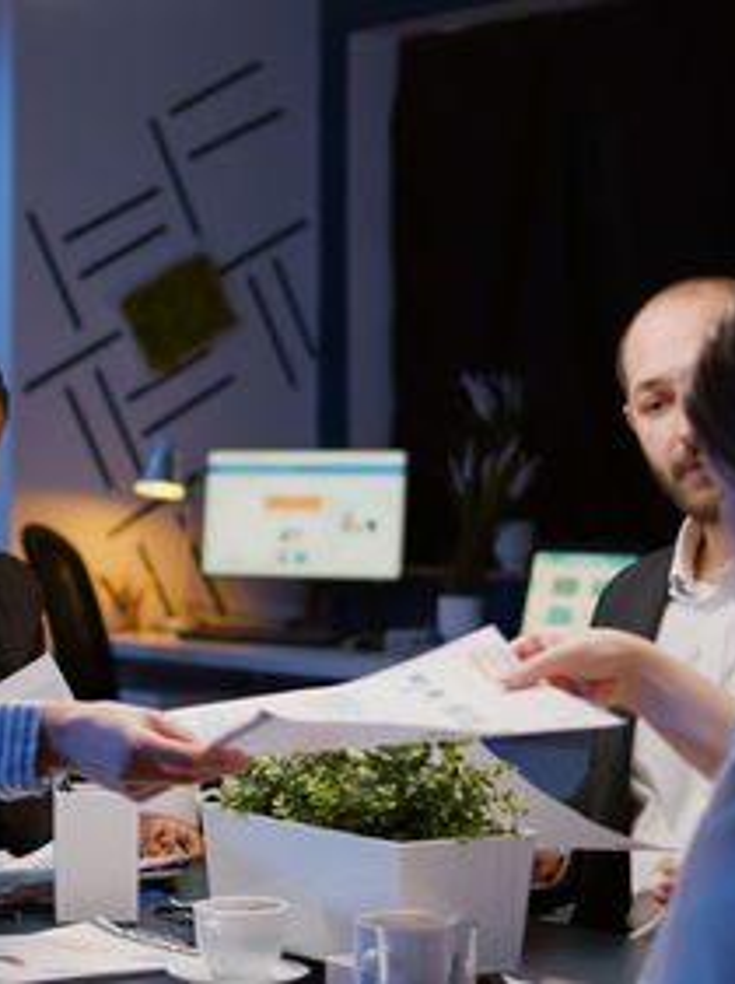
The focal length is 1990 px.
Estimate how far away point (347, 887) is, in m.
1.89
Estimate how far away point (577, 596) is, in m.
4.91
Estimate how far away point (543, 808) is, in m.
1.98
